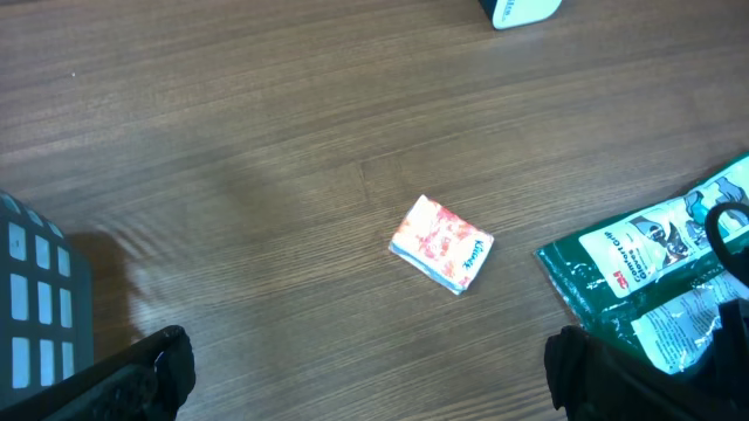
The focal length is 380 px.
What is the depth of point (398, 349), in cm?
30.9
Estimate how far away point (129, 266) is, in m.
0.318
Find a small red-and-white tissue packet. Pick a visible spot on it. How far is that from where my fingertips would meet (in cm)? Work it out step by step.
Where the fingertips would meet: pixel (371, 345), depth ≈ 9.5 cm
Small red-and-white tissue packet: pixel (438, 241), depth ≈ 31.6 cm
Forward = object depth − fingertip depth = 31.6 − 9.5 = 22.1 cm
Right of the fingertips ≈ 5.3 cm
Down from the fingertips ≈ -0.9 cm
Total distance = √(forward² + right² + down²) = √(22.1² + 5.3² + (-0.9)²) = 22.7 cm
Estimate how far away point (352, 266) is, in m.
0.330
